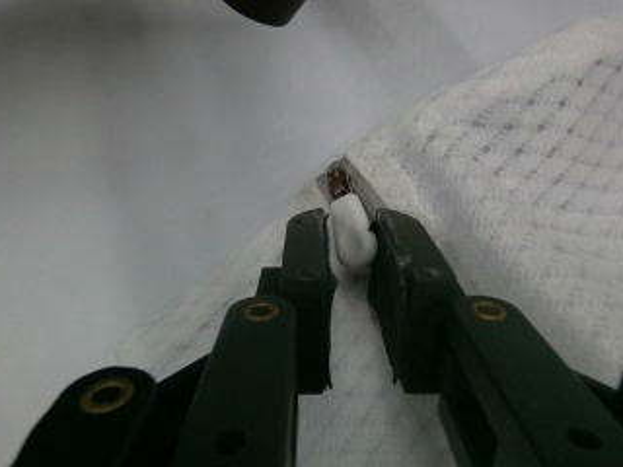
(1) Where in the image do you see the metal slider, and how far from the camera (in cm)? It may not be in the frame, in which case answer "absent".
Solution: (337, 179), 9.8cm
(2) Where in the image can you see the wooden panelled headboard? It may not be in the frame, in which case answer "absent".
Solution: absent
